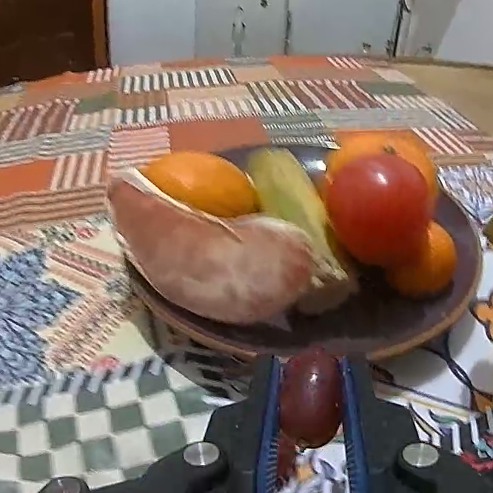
Would the tomato @ (376, 200) mostly fit inside a crop of the image's right half? Answer: yes
If the screen darkens row by row starting at the top, which of the tomato @ (376, 200) or the dark red grape @ (310, 388) goes dark first? Answer: the tomato
